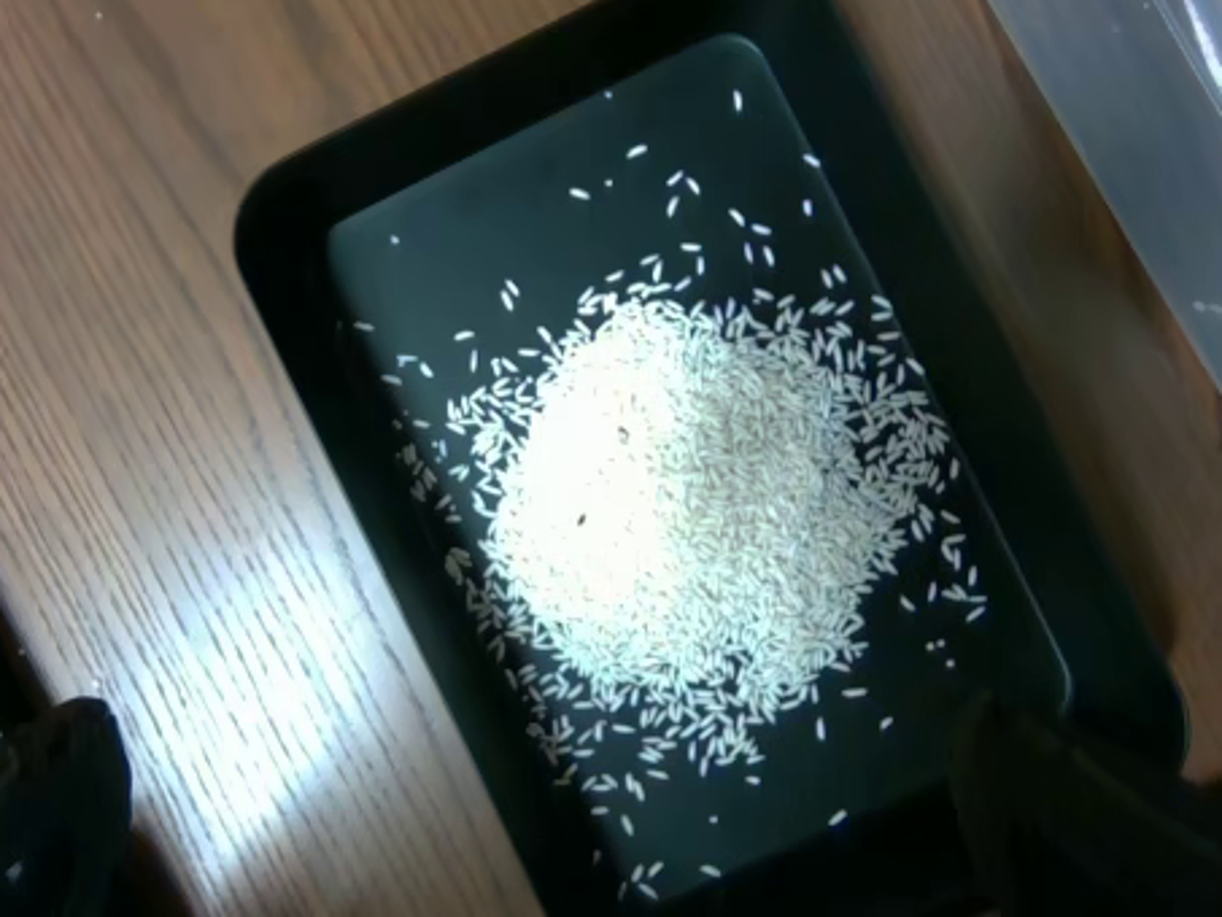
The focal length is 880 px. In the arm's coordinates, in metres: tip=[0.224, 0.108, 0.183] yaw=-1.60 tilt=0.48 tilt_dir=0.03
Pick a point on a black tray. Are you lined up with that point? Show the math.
Black tray: pixel (414, 211)
Spot straight below the gripper: (550, 550)
Offset right in the image ≈ -0.045 m
Offset up in the image ≈ 0.111 m
Image right, in the arm's axes = (cos(yaw), sin(yaw)) = (cos(-1.60), sin(-1.60)) = (-0.029, -1.000)
Image up, in the arm's axes = (-sin(yaw), cos(yaw)) = (1.000, -0.029)
Move = offset right × image right + offset up × image up = -0.045 × (-0.029, -1.000) + 0.111 × (1.000, -0.029) = (0.112, 0.042) m
Goal = tip + move = (0.224, 0.108) + (0.112, 0.042) = (0.336, 0.150) m
Length of the move = √(0.112² + 0.042²) = 0.120 m
Lined up (within 0.02 m)? 0.120 ≥ 0.02, so no
